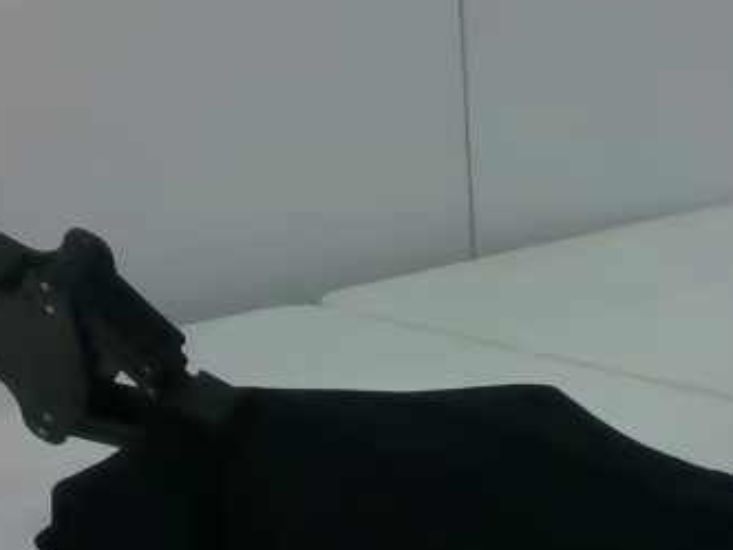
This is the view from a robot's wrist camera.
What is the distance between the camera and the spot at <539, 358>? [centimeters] 75.0 centimeters
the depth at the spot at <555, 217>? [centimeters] 114.2 centimeters
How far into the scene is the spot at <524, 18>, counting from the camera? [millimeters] 1091 millimeters
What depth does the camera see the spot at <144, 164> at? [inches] 37.0 inches
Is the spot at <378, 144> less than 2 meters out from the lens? yes
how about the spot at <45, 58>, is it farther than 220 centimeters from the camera no
